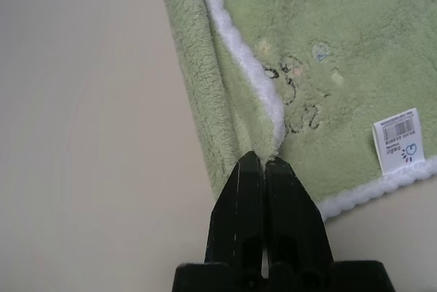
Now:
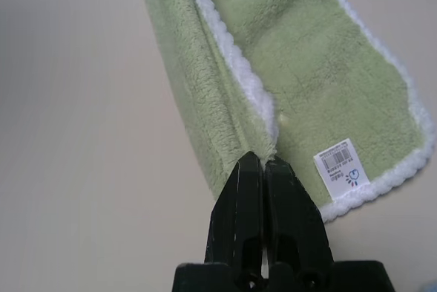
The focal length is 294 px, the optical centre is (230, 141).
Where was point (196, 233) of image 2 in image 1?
[148, 215]
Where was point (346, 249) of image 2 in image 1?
hidden
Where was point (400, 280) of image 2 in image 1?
hidden
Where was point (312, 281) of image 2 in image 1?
on the gripper
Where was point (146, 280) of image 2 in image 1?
[85, 259]
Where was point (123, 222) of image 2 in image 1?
[65, 192]
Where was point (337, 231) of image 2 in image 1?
hidden
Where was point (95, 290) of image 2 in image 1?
[25, 264]
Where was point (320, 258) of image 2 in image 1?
on the gripper
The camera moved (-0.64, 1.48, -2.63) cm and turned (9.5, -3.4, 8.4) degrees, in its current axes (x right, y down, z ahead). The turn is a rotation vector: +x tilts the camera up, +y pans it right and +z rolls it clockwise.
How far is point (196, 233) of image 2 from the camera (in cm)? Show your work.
In image 1: (148, 215)
Lens distortion: small
Corrected for the turn = (148, 215) rotated by (-9.5, 3.4, -8.4) degrees = (178, 279)
Disparity in y = 279 − 233 = 46 px
Pixels from centre = 279 − 141 = 138 px
Depth = (focal length × move down − pixels from centre × move ahead) / disparity = (294 × 1.48 − 138 × (-2.63)) / 46 = (435.12 − (-362.94)) / 46 = 798.06 / 46 = 17.3 cm
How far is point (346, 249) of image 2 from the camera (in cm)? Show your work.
In image 1: hidden, so can't triangulate
Depth ≈ 16.5 cm
